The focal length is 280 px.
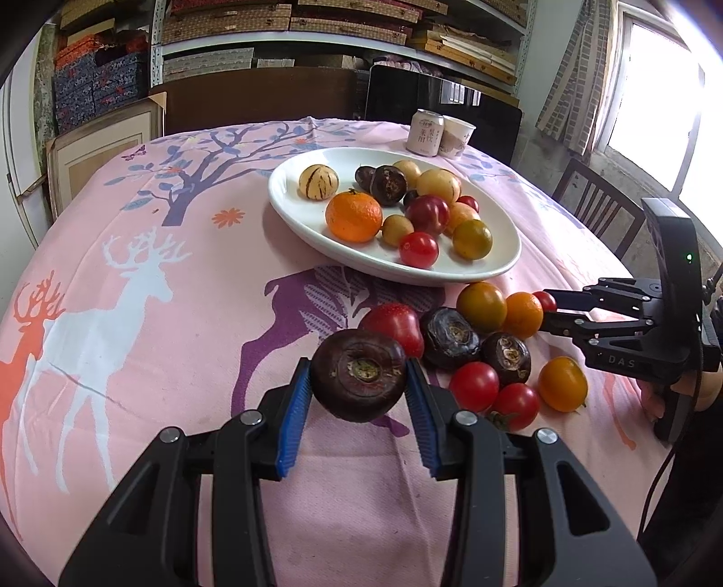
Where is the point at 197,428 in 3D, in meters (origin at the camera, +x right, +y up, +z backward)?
(-0.083, -0.068, -0.115)

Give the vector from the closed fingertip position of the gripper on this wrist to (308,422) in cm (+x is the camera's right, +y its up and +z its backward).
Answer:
(-2.5, -3.0, -0.2)

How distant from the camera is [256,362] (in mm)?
151

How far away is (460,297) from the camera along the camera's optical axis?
7.26 inches

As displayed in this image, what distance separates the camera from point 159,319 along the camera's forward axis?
15.3 centimetres

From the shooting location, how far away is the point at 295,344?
165 millimetres

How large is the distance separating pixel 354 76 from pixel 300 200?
3.623 feet

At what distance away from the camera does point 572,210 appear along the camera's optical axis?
1.135 metres

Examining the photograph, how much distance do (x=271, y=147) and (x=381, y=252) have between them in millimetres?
330

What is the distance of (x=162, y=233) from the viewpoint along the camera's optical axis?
8.37 inches

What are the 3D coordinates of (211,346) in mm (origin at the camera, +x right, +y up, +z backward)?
(-89, -30, -151)

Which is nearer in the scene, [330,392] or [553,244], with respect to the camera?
[330,392]

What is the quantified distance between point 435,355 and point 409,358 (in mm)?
47

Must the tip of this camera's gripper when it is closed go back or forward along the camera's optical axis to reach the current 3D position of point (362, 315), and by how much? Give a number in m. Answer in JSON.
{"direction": "forward", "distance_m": 0.057}

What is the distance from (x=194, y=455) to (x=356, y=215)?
0.186 metres

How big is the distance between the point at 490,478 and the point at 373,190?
26.7 cm

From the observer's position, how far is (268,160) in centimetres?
35.9

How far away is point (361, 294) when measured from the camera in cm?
20.1

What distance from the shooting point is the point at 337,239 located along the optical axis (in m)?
0.223

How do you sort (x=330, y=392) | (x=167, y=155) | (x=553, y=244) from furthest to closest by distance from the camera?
(x=167, y=155), (x=553, y=244), (x=330, y=392)

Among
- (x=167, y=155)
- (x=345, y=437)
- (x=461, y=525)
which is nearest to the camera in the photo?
(x=461, y=525)

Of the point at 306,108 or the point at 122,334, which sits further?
the point at 306,108

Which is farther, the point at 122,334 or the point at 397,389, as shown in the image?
the point at 122,334

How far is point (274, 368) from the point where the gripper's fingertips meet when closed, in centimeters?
5.2

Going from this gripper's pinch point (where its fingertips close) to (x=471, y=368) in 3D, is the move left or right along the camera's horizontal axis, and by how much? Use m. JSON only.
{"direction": "right", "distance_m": 0.064}

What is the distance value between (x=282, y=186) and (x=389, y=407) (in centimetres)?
22.2

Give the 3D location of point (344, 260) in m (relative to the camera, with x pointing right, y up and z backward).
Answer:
(-0.009, 0.025, -0.186)
